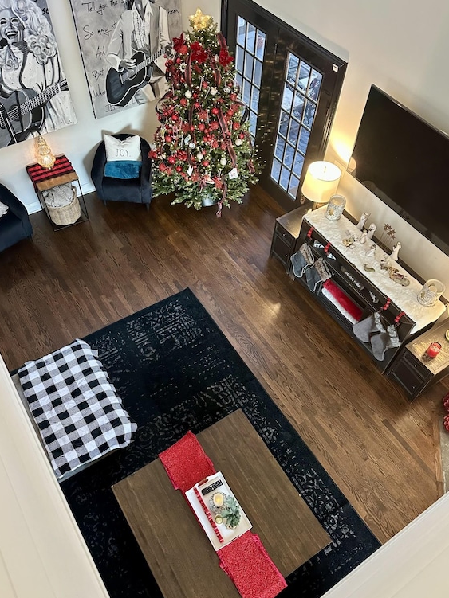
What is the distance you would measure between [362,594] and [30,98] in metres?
4.91

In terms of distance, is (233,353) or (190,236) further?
(190,236)

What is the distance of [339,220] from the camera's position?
4.46 m

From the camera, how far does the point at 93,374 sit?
3723mm

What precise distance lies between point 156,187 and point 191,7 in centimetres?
187

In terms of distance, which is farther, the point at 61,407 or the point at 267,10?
the point at 267,10

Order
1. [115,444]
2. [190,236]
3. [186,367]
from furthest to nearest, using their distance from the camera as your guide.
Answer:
[190,236], [186,367], [115,444]

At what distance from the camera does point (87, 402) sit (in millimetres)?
3597

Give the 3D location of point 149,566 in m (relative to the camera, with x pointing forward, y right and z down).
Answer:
(2.97, -0.47, 1.67)

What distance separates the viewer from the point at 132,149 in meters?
5.21

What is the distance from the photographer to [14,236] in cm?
485

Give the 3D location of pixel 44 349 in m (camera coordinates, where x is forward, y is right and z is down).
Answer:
(4.36, -1.66, 0.47)

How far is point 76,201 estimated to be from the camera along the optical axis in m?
5.18

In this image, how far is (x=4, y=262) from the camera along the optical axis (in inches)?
196

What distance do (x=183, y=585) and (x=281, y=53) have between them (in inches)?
175

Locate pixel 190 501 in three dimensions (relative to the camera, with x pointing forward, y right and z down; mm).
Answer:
(3163, -228, 1345)

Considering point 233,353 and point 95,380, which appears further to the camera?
point 233,353

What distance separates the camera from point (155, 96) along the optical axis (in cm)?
526

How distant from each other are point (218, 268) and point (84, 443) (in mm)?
2316

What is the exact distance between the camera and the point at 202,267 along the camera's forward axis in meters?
5.06

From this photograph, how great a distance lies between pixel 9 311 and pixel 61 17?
274 centimetres

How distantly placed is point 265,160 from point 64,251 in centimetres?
249

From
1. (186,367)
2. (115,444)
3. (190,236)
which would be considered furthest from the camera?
(190,236)
